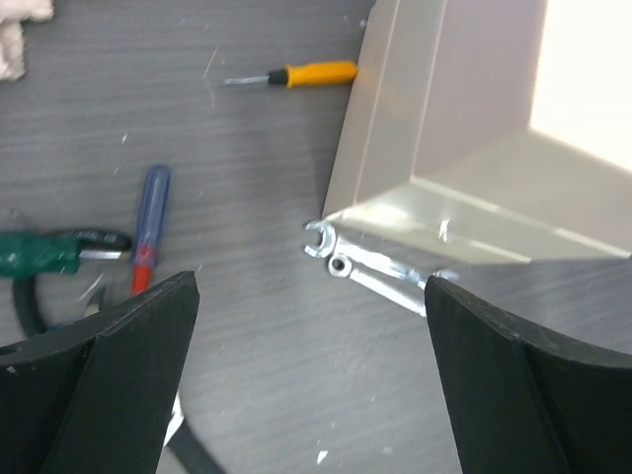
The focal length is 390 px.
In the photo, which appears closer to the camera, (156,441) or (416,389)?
(156,441)

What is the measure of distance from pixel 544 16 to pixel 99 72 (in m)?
0.323

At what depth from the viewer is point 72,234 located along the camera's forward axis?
11.34 inches

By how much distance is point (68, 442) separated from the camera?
0.073m

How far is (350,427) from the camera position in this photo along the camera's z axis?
35.1cm

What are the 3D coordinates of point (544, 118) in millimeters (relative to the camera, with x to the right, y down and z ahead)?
(81, -43, 137)

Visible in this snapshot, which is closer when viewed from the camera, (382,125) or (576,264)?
(382,125)

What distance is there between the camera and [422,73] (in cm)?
22.5

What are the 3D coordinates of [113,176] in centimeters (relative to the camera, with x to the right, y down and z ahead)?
(-16.6, -5.1, 31.3)

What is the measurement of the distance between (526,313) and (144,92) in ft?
1.446

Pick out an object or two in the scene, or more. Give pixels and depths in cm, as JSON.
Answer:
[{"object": "red collar", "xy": [143, 277], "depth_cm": 29.9}, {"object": "green-handled screwdriver", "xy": [39, 251], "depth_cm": 26.3}, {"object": "orange-handled screwdriver", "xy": [296, 75], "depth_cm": 35.3}]

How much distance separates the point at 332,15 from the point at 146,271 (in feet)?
0.997

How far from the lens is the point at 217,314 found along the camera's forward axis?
327mm

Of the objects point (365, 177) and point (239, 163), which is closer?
point (365, 177)

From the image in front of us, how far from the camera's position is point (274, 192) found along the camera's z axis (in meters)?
0.352

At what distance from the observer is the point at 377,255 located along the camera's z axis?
1.233 ft

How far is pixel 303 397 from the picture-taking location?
1.119ft

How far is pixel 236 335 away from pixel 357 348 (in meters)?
0.113
